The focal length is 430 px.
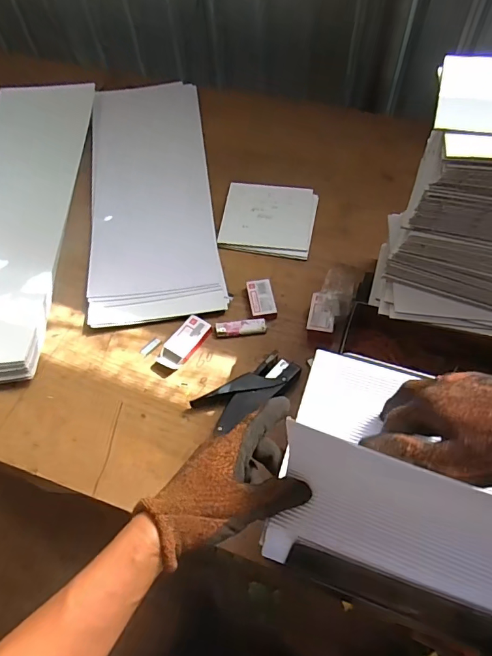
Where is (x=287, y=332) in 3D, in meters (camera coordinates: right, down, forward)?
(0.063, 0.006, 0.663)

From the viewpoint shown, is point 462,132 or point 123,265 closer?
point 462,132

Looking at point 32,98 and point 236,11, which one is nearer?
point 32,98

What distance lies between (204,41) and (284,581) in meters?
1.457

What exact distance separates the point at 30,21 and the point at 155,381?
1.203 meters

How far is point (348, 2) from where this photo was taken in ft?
3.096

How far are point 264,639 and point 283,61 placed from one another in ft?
4.874

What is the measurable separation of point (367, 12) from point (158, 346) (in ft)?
2.810

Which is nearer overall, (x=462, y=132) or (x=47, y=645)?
(x=47, y=645)

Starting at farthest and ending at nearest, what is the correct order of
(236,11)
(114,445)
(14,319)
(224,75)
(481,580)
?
(224,75)
(236,11)
(14,319)
(114,445)
(481,580)

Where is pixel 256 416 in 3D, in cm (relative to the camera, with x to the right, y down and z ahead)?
(0.9, 7.7, 37.9)

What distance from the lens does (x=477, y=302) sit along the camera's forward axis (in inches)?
19.76

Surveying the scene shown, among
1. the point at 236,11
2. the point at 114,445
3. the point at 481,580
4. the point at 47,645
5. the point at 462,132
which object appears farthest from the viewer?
the point at 236,11

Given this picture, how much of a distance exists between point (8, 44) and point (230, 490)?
1.591 m

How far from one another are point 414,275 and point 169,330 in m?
0.354

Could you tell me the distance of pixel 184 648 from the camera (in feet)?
3.699

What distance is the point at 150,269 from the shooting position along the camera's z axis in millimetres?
769

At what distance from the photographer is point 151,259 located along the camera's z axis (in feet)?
2.556

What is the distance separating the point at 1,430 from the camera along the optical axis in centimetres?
58.9

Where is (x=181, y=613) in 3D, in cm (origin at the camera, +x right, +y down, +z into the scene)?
(-17.1, 75.9, 115.5)

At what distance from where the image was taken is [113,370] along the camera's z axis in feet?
2.077

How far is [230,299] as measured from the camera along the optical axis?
693mm

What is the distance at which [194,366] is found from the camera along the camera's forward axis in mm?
633
